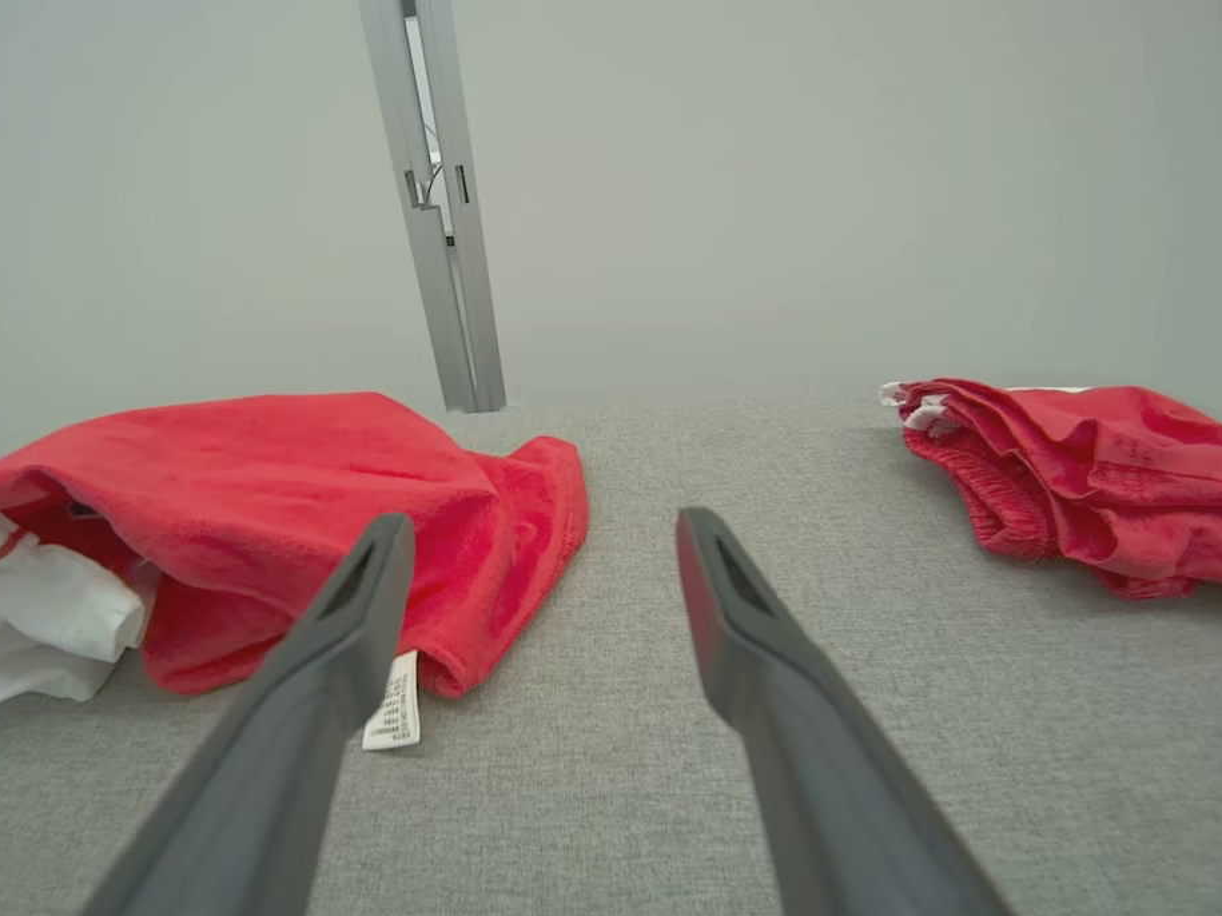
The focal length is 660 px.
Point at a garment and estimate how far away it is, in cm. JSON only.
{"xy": [196, 505], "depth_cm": 21.3}
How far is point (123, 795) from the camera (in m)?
0.225
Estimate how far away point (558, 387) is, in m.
0.768
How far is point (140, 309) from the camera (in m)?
0.767
